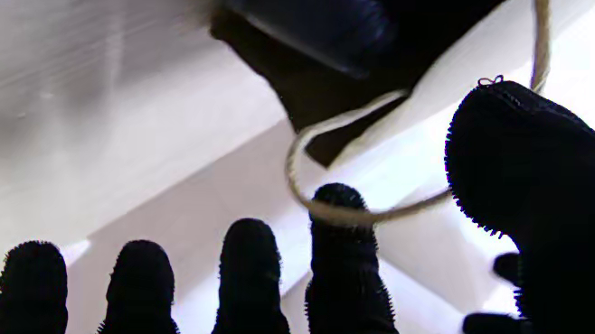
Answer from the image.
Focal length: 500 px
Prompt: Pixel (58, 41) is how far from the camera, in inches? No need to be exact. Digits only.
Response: 8

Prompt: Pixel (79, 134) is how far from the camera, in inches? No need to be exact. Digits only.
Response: 11

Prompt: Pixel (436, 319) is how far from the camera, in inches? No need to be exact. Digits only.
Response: 19

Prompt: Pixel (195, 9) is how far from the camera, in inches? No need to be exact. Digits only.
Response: 10

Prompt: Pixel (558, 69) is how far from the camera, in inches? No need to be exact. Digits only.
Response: 26

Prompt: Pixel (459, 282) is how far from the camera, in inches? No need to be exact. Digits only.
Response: 20

